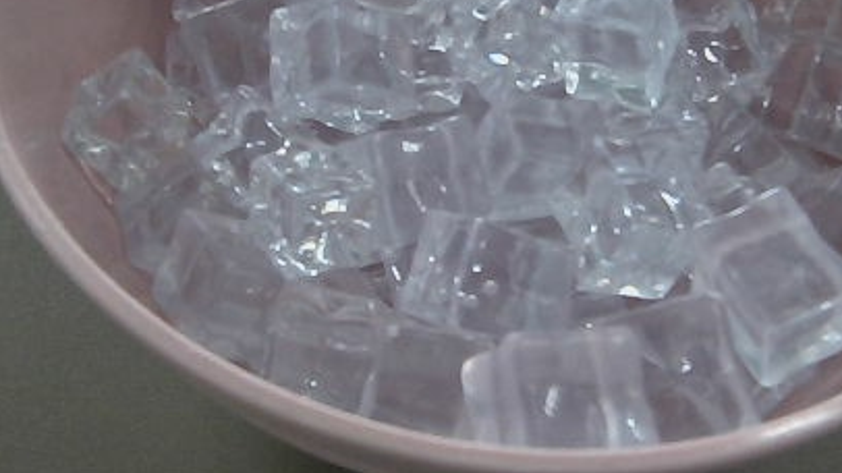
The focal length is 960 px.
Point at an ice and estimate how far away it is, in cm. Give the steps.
Location: (548, 391)
Opposite edges: (466, 396), (642, 385)
Span in the image = sqrt((642 - 466)^2 + (396 - 385)^2) = 176 px
Actual span ≈ 2.8 cm
Distance from the camera = focal length * actual span / span in the image = 960 * 2.8 / 176 = 15.3 cm
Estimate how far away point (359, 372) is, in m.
0.158
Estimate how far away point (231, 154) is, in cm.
19.6
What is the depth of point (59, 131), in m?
0.179
